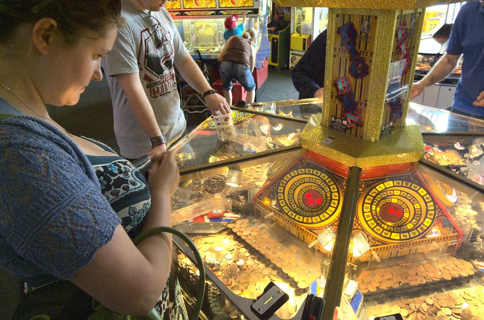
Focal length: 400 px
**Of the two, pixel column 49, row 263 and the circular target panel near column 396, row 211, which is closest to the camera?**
pixel column 49, row 263

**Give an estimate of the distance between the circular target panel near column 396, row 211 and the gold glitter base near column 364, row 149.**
0.9 ft

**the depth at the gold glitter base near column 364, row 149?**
5.1 ft

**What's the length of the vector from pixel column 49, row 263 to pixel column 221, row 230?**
2.7 ft

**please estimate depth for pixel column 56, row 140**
3.0 ft

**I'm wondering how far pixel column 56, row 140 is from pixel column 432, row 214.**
4.4 ft

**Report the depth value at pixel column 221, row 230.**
5.4 ft

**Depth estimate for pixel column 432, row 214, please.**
5.0 ft

